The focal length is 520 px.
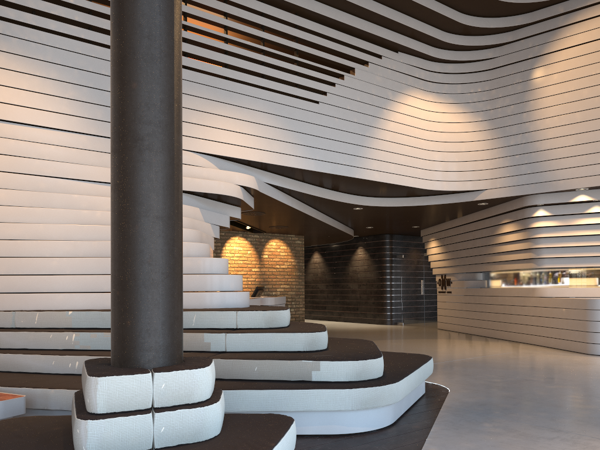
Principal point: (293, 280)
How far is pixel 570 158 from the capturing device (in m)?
8.49

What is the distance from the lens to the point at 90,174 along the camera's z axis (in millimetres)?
5850

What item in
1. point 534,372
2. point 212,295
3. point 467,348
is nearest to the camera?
point 212,295

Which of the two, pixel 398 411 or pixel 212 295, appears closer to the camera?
pixel 398 411

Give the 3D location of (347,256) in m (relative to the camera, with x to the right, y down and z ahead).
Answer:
(1.71, -0.79, 16.60)

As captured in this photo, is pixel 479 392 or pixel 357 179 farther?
pixel 357 179

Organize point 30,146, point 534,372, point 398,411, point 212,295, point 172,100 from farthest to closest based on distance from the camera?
point 534,372 → point 30,146 → point 212,295 → point 398,411 → point 172,100

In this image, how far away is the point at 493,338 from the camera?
437 inches

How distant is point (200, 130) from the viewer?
264 inches

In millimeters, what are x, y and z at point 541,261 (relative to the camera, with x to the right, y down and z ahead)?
(4532, -353, 9474)

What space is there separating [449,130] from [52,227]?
7.13 meters

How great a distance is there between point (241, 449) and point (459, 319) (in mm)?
11008

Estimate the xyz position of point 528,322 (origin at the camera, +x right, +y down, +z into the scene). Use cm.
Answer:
(451, 80, 995)

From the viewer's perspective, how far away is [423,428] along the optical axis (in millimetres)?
4068

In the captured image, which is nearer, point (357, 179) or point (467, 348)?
point (357, 179)

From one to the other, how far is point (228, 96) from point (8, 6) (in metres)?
2.64

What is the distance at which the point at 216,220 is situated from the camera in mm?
7080

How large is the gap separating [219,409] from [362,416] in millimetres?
1591

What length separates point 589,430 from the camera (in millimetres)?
3943

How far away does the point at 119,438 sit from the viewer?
2.34m

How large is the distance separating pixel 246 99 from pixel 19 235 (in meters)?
3.48

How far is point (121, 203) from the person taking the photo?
2.64 m

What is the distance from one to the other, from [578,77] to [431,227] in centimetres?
564
